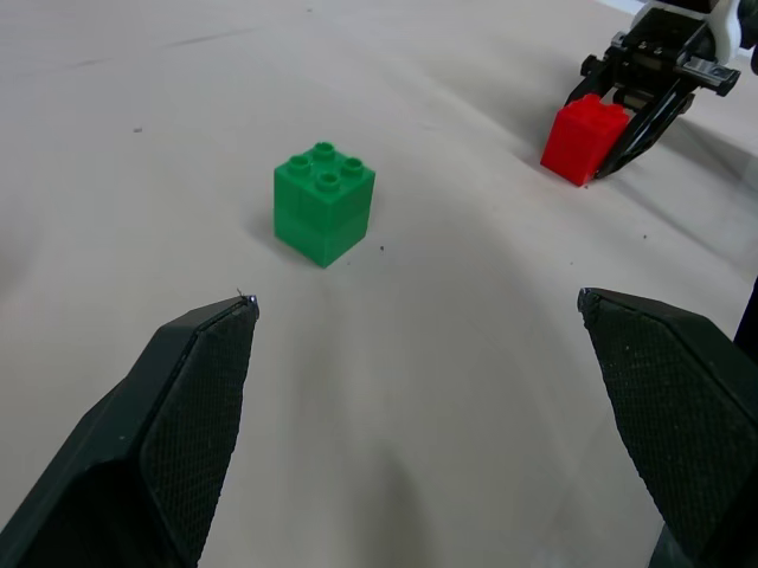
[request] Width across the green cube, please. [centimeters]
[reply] 4.9 cm
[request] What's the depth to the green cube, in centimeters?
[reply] 18.6 cm
